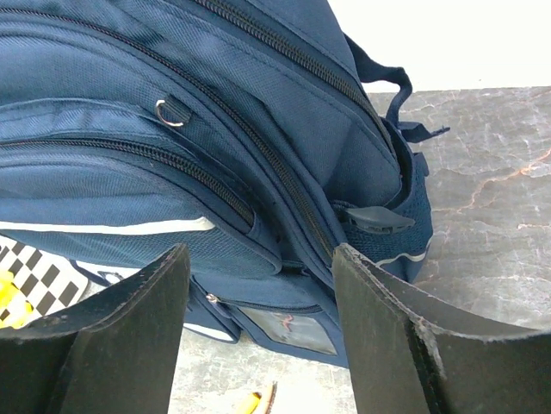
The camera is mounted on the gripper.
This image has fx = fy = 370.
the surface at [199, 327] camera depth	433 millimetres
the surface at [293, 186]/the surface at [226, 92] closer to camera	the surface at [226, 92]
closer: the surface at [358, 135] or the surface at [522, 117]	the surface at [358, 135]
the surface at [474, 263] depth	388 millimetres
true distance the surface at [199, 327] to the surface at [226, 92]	347 millimetres
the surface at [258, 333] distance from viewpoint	373 millimetres
